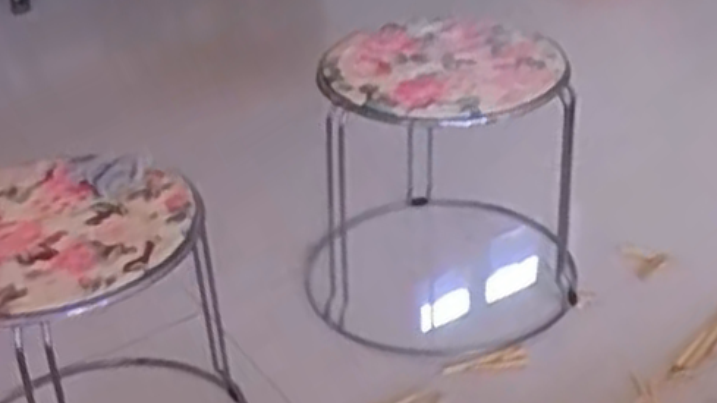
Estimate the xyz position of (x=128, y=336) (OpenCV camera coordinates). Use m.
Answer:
(-0.309, 0.181, 1.398)

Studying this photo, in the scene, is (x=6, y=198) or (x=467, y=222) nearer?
(x=6, y=198)

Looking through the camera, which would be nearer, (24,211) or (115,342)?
(24,211)

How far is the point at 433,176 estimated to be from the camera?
165.0cm

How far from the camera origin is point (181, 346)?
1.472 meters

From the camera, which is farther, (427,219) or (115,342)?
(427,219)

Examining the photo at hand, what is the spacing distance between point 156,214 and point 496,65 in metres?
0.489

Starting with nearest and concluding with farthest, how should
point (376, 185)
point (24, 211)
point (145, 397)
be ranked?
point (24, 211)
point (145, 397)
point (376, 185)

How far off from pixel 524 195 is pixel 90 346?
2.461 feet

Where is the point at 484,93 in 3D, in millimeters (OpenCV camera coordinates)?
(145, -125, 1233)

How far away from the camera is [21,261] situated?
37.88 inches

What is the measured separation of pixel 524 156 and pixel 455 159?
0.401 ft

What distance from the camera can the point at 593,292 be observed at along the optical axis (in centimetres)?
141.8

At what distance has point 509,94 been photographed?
3.967 ft

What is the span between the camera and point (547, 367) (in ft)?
4.232

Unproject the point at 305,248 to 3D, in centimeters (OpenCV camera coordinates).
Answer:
(-8.1, 7.1, 159.8)

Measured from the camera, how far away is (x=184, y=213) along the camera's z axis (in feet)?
3.350

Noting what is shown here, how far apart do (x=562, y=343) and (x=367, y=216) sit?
0.449 metres

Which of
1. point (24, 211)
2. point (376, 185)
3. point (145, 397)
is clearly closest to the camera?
point (24, 211)

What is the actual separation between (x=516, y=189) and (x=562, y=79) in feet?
1.625

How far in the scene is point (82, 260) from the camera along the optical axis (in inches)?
38.44

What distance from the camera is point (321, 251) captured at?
154.5cm

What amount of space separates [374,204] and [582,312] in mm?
414
